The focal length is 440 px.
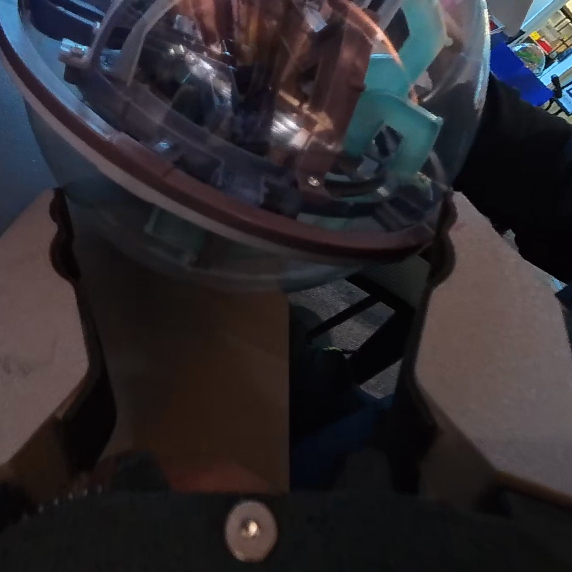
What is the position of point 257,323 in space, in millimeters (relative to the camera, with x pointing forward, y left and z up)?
(219, 15, -16)

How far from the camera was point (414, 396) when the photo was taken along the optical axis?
0.243 feet

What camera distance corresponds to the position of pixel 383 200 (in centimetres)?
10.8

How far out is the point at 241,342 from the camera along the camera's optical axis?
0.207 meters

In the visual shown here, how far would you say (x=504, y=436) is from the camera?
6.9 centimetres

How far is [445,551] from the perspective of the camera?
0.054 metres

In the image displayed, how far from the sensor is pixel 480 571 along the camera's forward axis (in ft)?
0.175

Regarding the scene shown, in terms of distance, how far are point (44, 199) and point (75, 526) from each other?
85 millimetres

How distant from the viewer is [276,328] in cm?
22.5

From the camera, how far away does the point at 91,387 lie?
0.071 meters

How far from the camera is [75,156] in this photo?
0.092m

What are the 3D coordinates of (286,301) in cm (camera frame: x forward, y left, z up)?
(24.1, 0.1, -0.6)

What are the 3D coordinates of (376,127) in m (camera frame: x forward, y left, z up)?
(0.103, -0.021, 0.039)
